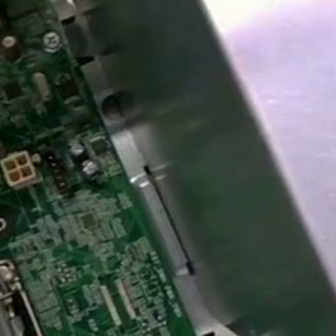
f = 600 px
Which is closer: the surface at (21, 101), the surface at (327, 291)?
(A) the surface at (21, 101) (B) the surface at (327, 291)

B

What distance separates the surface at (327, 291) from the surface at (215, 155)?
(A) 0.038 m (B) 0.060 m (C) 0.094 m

A

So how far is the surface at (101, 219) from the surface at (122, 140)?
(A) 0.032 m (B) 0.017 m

A

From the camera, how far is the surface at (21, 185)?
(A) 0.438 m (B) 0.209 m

B

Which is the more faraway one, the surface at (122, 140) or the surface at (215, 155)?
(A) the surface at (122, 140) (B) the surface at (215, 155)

A

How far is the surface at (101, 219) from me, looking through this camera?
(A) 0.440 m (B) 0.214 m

B

